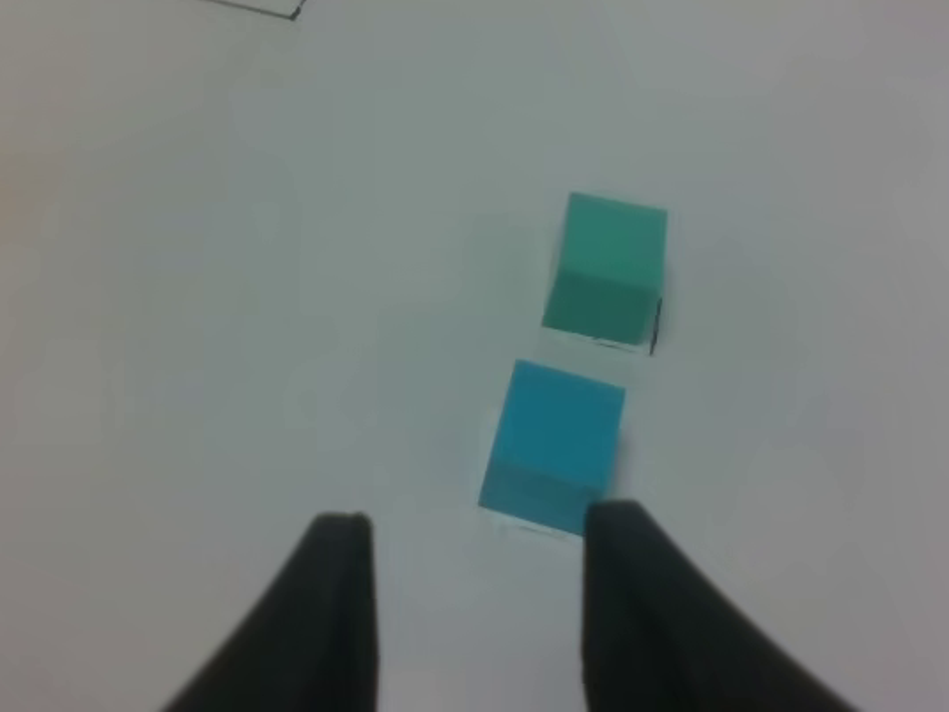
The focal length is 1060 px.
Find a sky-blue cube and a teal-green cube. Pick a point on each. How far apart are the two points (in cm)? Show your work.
Sky-blue cube: pixel (555, 443), depth ≈ 35.5 cm
Teal-green cube: pixel (608, 268), depth ≈ 40.5 cm
Offset in the image plane ≈ 6.5 cm
Depth offset = 40.5 − 35.5 = 5.0 cm
Total distance = √(offset in the image plane² + depth offset²) = √(6.5² + 5.0²) = 8.2 cm
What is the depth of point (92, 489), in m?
0.369
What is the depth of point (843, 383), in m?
0.420
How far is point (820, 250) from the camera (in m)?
0.464
